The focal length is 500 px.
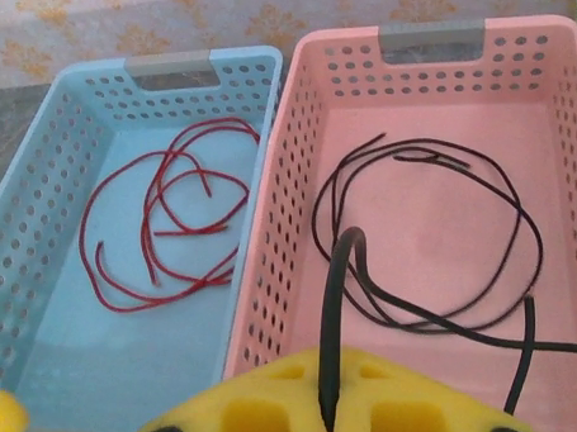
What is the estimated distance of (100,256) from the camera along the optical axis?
17.37 inches

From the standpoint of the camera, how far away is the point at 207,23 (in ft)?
1.582

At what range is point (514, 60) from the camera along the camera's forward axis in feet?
1.191

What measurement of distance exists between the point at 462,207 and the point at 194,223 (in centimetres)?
22.0

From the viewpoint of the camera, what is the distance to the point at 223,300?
1.277ft

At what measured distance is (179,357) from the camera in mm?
378

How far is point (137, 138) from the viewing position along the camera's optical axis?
1.630 feet

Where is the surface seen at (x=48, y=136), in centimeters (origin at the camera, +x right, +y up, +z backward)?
(-20.1, 6.8, -43.2)

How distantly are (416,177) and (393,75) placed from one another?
8.9cm

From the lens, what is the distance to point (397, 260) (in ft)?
1.195

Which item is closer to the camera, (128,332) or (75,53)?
(128,332)

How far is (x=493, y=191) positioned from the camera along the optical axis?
367mm

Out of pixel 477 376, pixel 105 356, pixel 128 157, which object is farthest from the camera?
pixel 128 157

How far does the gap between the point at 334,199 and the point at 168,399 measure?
188 millimetres

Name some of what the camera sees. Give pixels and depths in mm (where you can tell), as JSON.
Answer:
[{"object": "red cable", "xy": [150, 228]}, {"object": "pink basket", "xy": [273, 241], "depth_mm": 335}, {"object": "held black cable", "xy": [330, 317]}]

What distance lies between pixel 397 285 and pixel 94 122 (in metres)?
0.321

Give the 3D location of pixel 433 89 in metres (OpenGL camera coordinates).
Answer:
(0.122, 0.107, -0.405)

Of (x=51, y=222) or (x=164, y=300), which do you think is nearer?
(x=164, y=300)
